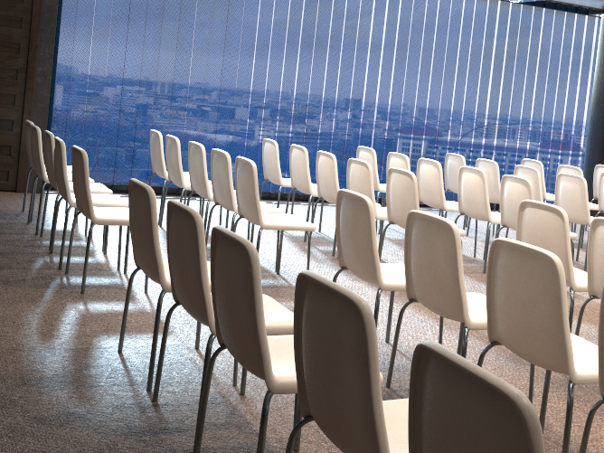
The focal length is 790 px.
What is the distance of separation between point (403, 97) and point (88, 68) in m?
4.31

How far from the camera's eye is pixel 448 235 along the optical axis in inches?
139

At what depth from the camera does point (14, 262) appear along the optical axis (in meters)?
5.52

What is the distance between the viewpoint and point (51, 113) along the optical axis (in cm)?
878

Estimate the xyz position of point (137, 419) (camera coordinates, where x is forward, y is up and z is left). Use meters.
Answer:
(3.28, -0.77, 0.66)

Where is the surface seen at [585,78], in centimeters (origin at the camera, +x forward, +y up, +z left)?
(1218, 227, -430)

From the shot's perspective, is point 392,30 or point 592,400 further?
point 392,30

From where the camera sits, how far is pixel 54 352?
3.90m

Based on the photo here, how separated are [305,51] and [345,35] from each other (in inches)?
24.7

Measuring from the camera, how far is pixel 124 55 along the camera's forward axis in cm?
905

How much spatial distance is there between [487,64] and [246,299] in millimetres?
9611

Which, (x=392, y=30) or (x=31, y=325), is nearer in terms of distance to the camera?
(x=31, y=325)

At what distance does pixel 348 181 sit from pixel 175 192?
341 cm

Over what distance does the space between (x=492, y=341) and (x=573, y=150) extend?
31.7 ft

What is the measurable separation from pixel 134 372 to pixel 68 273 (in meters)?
1.87

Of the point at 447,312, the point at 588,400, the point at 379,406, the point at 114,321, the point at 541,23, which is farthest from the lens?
the point at 541,23

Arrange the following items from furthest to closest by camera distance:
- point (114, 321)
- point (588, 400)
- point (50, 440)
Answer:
point (114, 321) > point (588, 400) > point (50, 440)

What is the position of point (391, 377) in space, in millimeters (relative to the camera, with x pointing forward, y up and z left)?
(4000, -720, -425)

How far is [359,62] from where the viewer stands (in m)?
10.4

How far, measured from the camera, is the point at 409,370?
4.30 metres

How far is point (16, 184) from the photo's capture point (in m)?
8.59

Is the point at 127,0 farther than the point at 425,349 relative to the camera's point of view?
Yes

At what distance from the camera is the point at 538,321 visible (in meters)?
3.03
